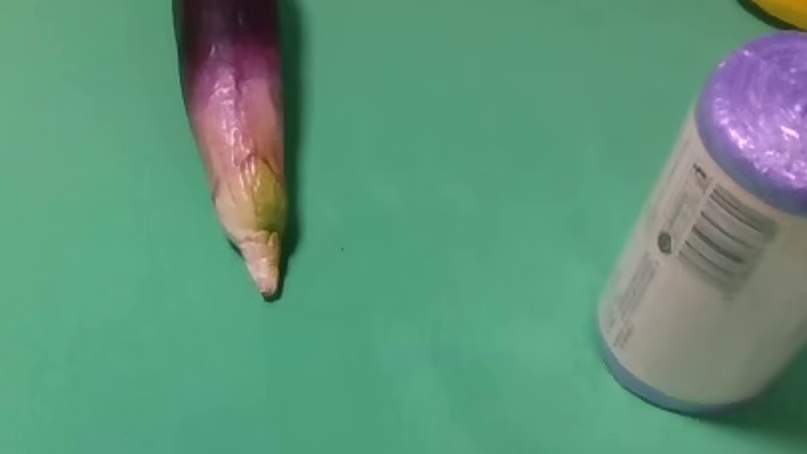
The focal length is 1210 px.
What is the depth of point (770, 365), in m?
0.39
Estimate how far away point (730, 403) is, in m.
0.40
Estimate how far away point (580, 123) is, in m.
0.48
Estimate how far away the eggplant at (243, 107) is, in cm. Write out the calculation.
Physical span ≈ 3.6 cm
Endpoints: (186, 108), (282, 107)
Apparent span = sqrt((282 - 186)^2 + (108 - 107)^2) = 96 px
Distance = focal length * physical span / apparent span = 1210 * 3.6 / 96 = 45.4 cm
